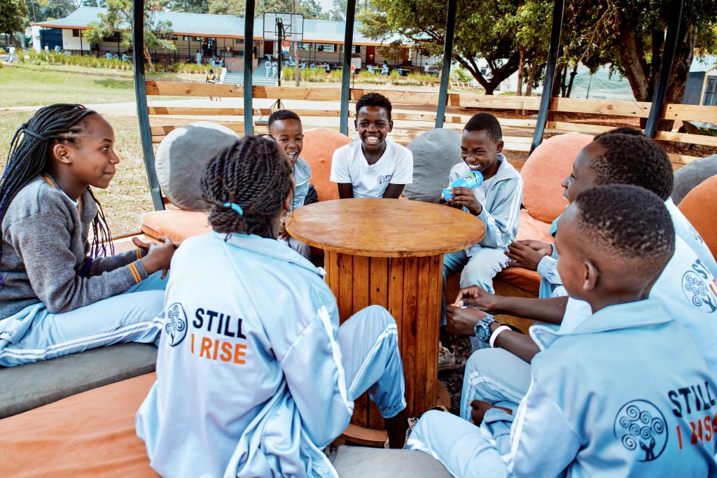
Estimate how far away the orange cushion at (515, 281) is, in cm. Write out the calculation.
Edges: (494, 280), (540, 283)
True span: about 32.4 cm
Span in pixels = sqrt((540 - 494)^2 + (283 - 280)^2) = 46 px
Focal length: about 490 px
Depth = focal length * true span / span in pixels = 490 * 32.4 / 46 = 345.1 cm
